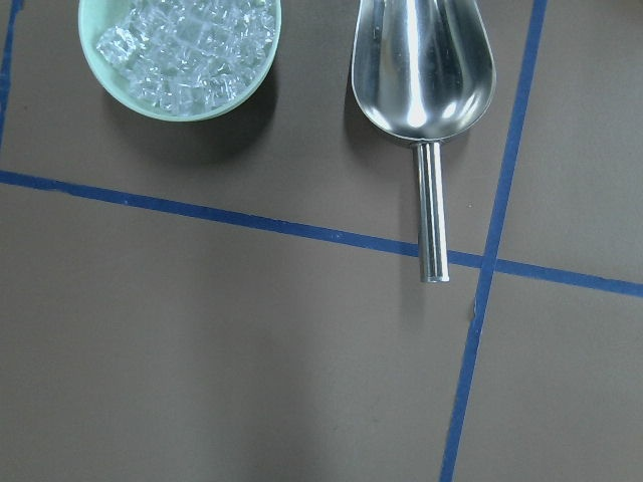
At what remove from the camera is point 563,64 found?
355 millimetres

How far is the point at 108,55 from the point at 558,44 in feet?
1.087

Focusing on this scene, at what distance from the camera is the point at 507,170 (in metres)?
0.358

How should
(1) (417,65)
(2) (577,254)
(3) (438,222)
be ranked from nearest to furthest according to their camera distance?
(3) (438,222) → (1) (417,65) → (2) (577,254)

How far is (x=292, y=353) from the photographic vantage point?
0.368 m

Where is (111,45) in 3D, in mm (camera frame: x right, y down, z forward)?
(-148, -135, 323)

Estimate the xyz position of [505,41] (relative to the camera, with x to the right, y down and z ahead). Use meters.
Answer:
(0.140, -0.152, 0.355)

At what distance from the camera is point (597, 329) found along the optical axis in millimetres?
360

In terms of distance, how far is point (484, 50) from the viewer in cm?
32.0

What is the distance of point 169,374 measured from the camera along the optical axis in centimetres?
37.1

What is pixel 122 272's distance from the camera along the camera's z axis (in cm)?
37.0

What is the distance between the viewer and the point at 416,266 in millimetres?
363

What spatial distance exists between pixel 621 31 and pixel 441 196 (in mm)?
200

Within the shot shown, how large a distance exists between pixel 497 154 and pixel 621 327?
16.6 centimetres

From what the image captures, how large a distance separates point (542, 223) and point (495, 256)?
0.143 feet

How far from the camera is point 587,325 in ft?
1.183

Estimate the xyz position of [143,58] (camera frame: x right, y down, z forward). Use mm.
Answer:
(-127, -128, 327)

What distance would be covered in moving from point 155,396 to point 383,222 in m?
0.229

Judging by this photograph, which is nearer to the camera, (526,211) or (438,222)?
(438,222)

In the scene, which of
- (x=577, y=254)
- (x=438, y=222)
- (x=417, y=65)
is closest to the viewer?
(x=438, y=222)

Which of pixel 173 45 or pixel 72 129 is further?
pixel 72 129

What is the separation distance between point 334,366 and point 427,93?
0.716ft

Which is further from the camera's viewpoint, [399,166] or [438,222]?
[399,166]
